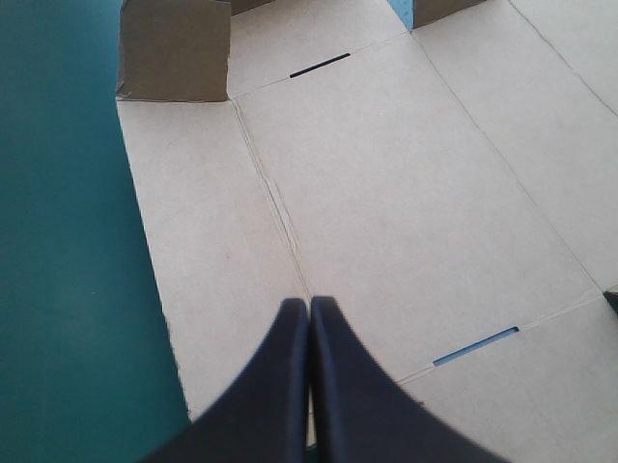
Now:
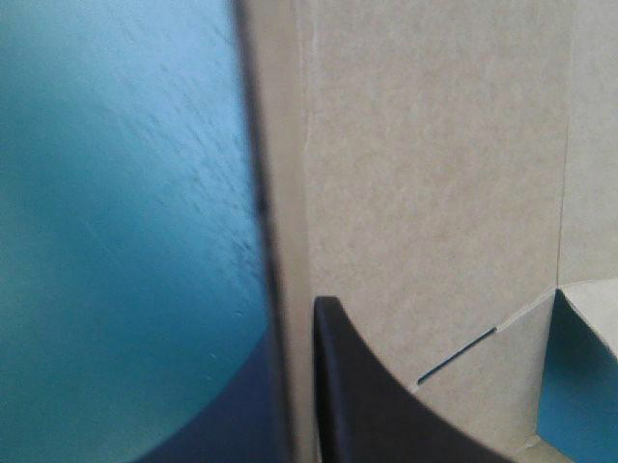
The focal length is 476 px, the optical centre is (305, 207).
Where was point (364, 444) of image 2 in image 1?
on the gripper
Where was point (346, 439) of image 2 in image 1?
on the gripper
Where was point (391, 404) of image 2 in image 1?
on the gripper
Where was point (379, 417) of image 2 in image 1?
on the gripper
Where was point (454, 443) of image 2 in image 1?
on the gripper
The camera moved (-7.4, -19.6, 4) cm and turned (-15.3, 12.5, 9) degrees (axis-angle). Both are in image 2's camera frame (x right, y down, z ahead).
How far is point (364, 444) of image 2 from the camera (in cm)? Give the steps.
Match in image 1: it moves with the camera, so can't triangulate
Estimated depth ≈ 6.1 cm
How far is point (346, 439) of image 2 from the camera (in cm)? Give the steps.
Match in image 1: it moves with the camera, so can't triangulate
Estimated depth ≈ 6.3 cm
